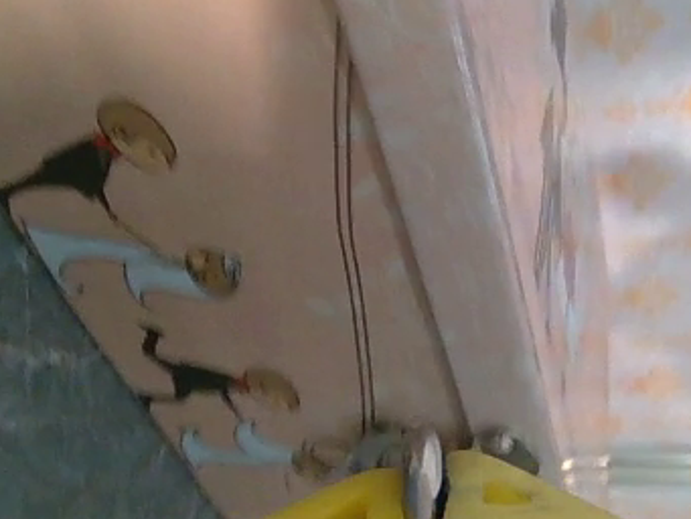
Roughly how far is the key at (424, 465) from the pink tin at (148, 86) in the actual scene?
0.064 metres
Give the depth of the key at (424, 465) relative to the camera.
0.087 metres
Which of these two is further from the camera: the point at (264, 449), the pink tin at (148, 86)?
the point at (264, 449)
